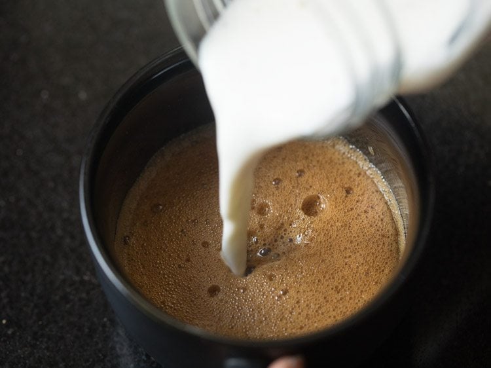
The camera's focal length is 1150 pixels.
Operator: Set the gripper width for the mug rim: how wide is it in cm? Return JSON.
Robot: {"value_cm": 8.8}
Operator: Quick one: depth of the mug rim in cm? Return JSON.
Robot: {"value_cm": 28.1}
